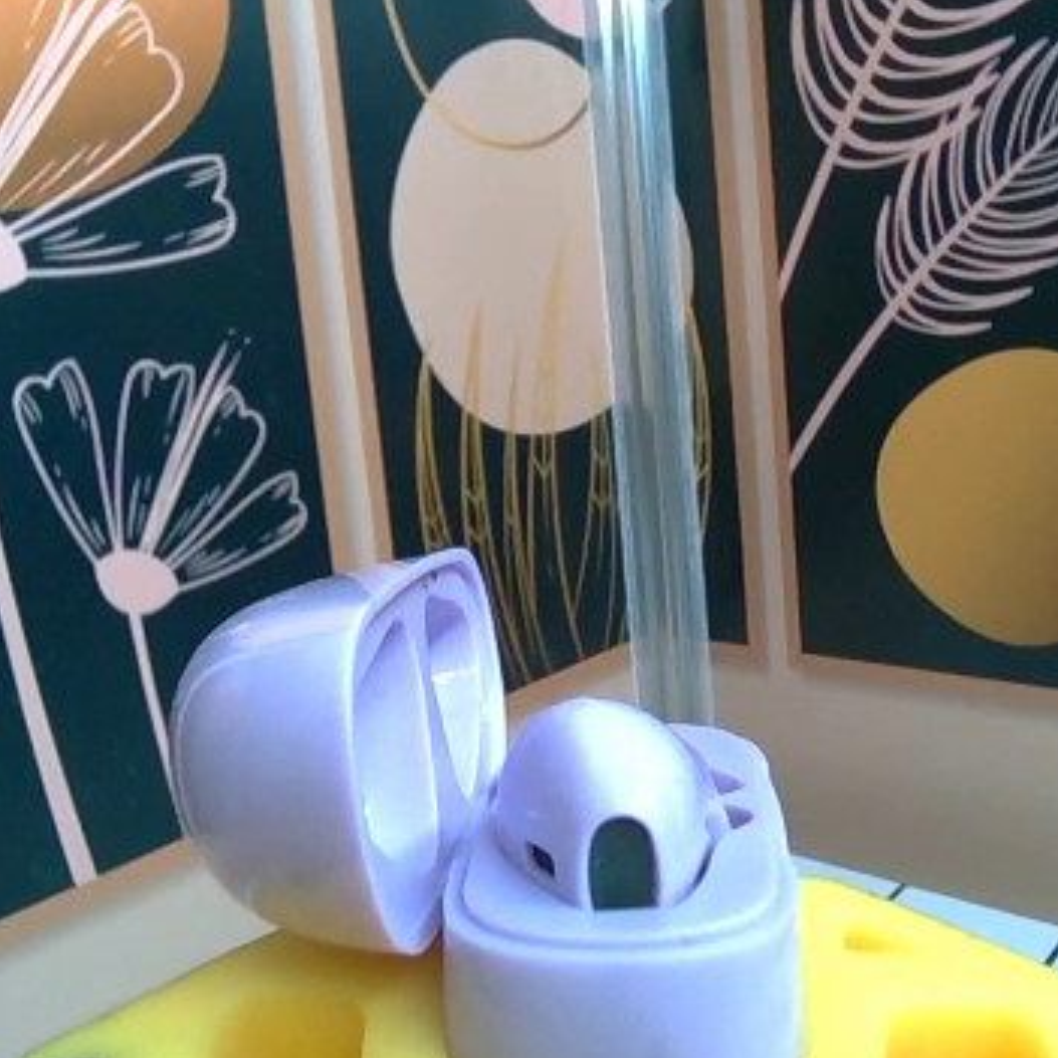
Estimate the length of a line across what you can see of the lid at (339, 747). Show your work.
Real size ≈ 2.3 cm
Opposite edges: (339, 577), (339, 944)
Size in the image = 944 − 577 = 367 px
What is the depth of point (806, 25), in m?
0.735
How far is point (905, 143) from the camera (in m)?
0.711
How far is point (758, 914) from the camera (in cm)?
6.3
